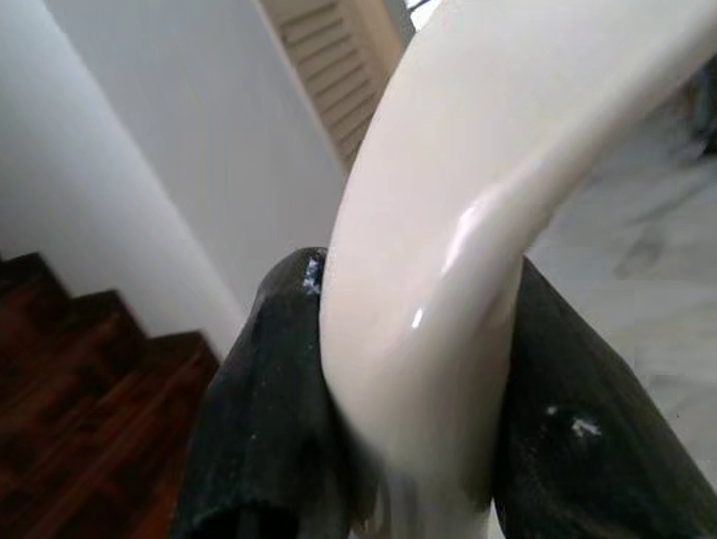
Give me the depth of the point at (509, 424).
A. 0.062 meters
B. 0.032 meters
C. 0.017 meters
A

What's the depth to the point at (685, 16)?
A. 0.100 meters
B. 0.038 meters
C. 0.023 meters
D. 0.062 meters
D

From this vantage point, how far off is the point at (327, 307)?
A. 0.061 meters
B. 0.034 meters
A

